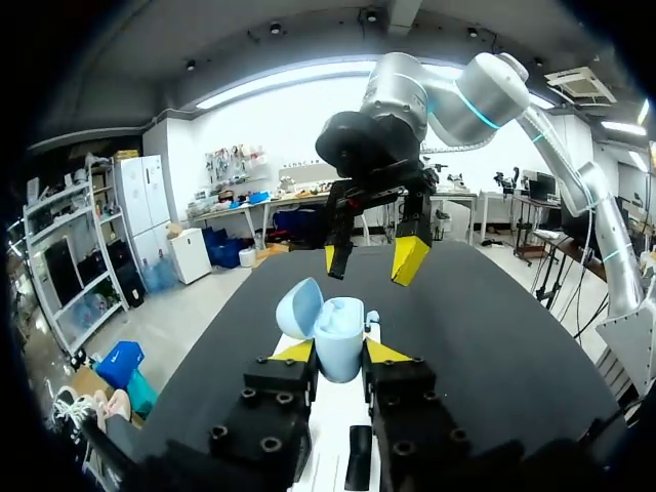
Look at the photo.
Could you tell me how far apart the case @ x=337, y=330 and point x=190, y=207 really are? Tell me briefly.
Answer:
Somewhere around 3.44 m.
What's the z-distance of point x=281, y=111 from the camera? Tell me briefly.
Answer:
Around 2.55 m.
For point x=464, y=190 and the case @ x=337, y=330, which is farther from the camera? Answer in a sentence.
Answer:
I think point x=464, y=190.
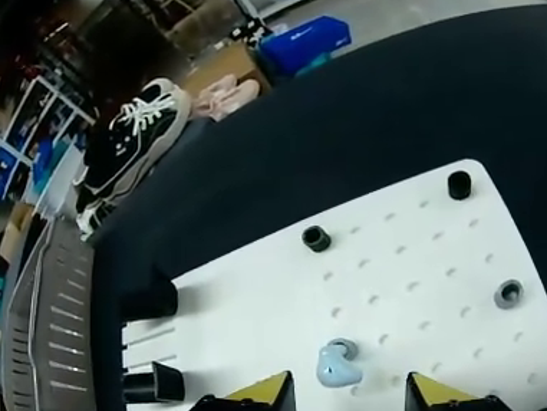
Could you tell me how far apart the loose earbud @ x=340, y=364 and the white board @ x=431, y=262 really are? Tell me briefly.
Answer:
Somewhere around 0.07 m.
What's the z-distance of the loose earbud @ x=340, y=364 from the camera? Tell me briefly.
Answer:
Around 0.10 m.
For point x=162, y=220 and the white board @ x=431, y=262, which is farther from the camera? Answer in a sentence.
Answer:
I think point x=162, y=220.
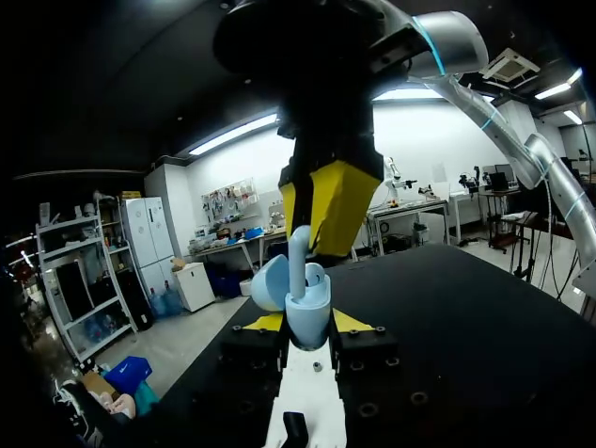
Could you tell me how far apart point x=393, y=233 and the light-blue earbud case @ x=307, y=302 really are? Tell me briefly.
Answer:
Somewhere around 3.03 m.
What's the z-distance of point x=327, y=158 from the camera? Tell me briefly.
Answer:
Around 0.08 m.
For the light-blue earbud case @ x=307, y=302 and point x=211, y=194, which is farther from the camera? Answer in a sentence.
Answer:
I think point x=211, y=194.
